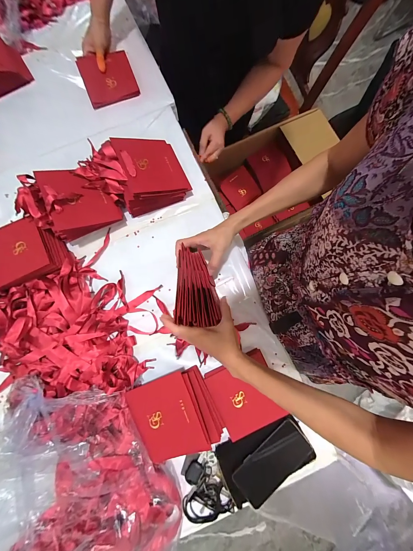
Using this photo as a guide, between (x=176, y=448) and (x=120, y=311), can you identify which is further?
(x=120, y=311)

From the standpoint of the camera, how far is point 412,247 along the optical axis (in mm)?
174

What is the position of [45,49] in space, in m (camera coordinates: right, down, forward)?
(-0.505, -0.710, 0.696)

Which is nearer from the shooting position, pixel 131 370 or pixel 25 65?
pixel 131 370

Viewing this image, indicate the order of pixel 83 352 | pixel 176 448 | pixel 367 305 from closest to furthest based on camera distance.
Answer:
pixel 367 305 < pixel 176 448 < pixel 83 352

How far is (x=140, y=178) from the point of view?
1.612ft

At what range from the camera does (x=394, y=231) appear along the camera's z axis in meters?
0.187

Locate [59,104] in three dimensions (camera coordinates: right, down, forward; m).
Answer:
(-0.428, -0.495, 0.642)

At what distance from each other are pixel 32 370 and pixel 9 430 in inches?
4.08

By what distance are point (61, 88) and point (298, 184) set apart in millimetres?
731

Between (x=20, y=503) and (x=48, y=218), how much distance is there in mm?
511

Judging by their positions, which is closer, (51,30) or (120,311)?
(120,311)

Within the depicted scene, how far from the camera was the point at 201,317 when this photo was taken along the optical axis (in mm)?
410

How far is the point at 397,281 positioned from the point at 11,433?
2.086ft

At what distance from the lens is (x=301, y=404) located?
33.2cm

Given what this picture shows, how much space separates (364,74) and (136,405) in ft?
7.843

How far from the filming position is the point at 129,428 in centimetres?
43.4

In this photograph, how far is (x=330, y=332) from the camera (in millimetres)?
277

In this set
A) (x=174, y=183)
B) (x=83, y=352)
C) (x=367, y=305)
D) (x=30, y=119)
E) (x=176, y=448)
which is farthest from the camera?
(x=30, y=119)

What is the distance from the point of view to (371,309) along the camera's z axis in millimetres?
204

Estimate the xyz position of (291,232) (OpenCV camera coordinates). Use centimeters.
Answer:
(19.3, -9.9, 50.3)

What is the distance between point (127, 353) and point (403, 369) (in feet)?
1.602

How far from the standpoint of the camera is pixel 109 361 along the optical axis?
49.6cm
